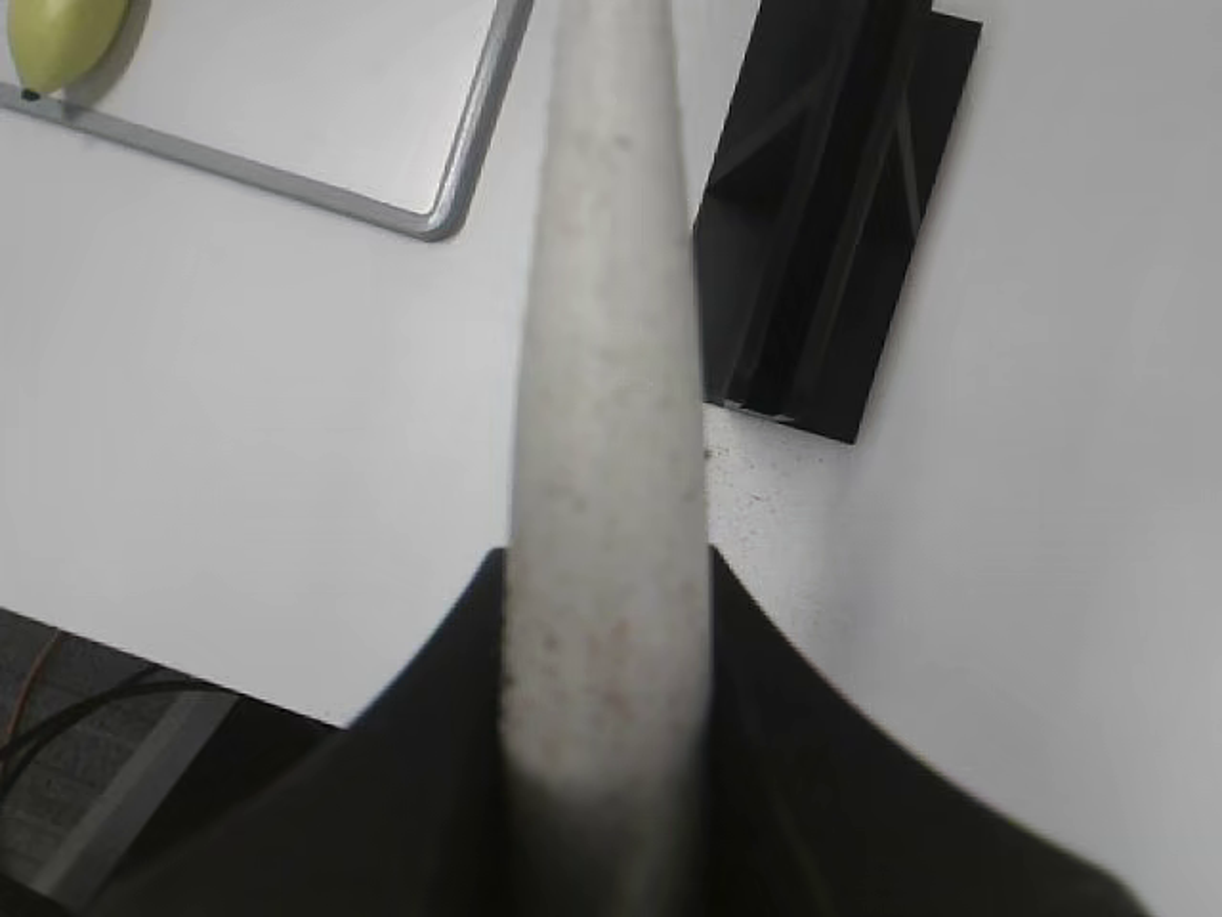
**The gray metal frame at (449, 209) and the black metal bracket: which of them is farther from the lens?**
gray metal frame

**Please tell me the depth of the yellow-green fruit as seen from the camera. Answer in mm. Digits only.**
343

